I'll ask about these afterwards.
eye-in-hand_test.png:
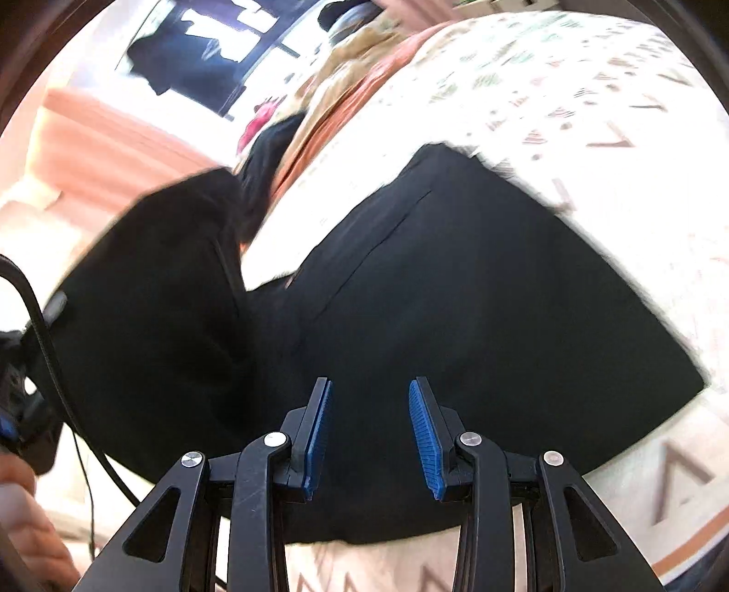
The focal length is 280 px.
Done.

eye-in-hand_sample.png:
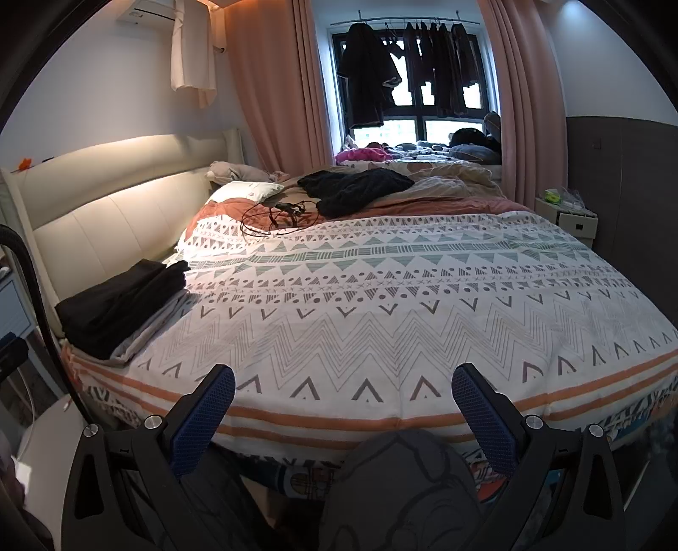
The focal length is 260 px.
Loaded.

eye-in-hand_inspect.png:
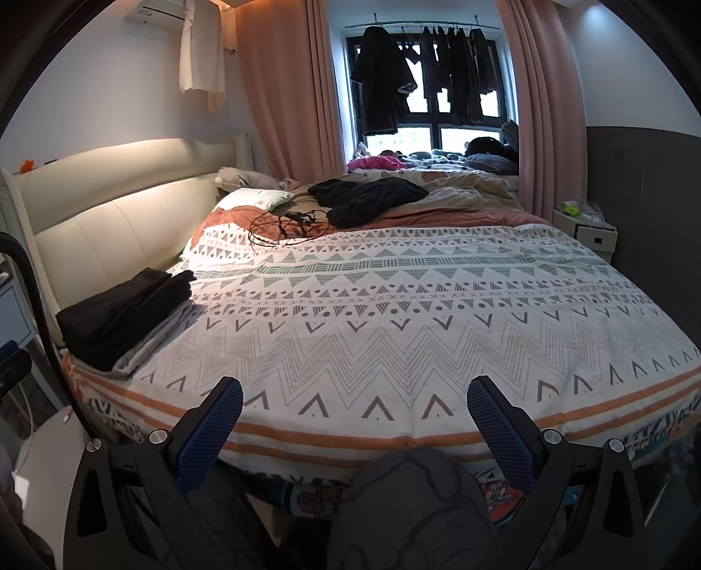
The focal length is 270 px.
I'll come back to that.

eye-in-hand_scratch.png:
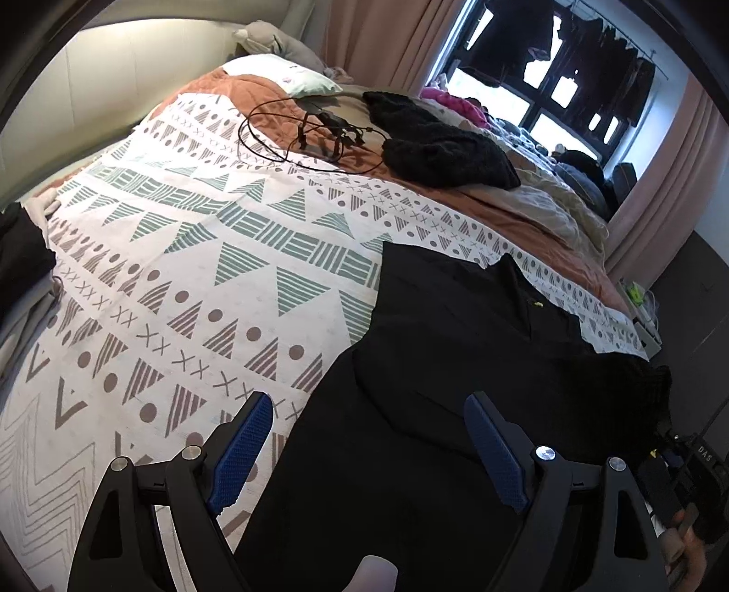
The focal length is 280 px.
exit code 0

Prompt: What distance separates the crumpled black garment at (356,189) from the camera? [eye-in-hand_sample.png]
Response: 109.5 centimeters

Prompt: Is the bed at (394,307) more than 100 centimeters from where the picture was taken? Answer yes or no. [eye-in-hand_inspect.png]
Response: no

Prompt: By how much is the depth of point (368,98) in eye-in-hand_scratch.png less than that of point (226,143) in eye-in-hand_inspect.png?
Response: 65.7 centimeters

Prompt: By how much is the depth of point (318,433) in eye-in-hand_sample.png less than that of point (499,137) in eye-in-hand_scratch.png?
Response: 102.5 centimeters

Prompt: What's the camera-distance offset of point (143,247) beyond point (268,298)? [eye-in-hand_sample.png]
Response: 33.6 centimeters

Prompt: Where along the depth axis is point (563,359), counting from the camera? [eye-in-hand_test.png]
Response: 12.5 centimeters

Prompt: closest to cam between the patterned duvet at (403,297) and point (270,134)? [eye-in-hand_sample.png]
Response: the patterned duvet at (403,297)

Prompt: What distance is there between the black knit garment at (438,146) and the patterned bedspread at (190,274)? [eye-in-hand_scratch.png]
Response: 59.6 centimeters

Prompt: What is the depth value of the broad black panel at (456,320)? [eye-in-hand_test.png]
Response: 18.1 centimeters

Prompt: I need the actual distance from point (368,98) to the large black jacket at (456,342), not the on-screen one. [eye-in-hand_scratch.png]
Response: 90.8 centimeters

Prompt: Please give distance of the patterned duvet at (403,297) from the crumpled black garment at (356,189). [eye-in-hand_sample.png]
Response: 75.3 centimeters

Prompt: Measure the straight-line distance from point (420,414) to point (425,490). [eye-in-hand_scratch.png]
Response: 6.9 centimeters

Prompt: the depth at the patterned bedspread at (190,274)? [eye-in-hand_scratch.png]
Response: 26.5 centimeters

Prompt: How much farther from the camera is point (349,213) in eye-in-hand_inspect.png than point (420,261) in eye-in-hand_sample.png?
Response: 42.1 centimeters

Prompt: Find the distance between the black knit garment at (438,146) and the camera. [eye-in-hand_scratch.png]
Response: 59.5 centimeters

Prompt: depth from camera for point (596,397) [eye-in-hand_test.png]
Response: 10.2 centimeters

